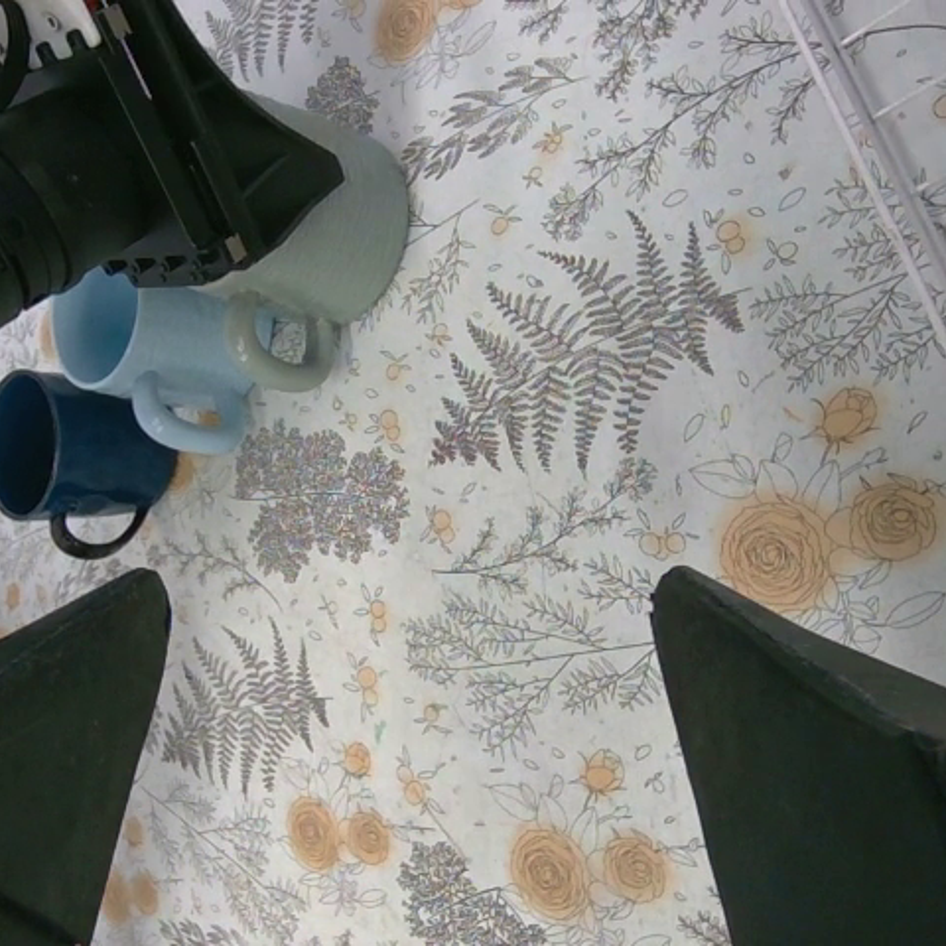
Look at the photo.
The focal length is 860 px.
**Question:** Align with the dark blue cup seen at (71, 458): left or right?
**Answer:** Left.

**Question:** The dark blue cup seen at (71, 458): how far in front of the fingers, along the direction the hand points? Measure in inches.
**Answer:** 9.4 inches.

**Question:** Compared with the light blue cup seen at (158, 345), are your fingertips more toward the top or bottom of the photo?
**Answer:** Bottom.

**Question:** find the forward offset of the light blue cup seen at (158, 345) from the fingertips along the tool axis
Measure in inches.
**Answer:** 9.8 inches.

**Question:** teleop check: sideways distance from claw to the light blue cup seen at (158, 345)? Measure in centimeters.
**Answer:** 12.9 centimeters to the left.

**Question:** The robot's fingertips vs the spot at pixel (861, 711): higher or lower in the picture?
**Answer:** Higher.

